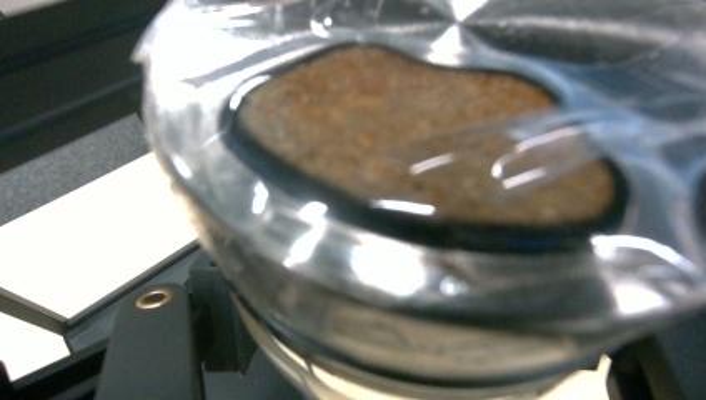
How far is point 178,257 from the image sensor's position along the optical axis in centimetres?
33.4
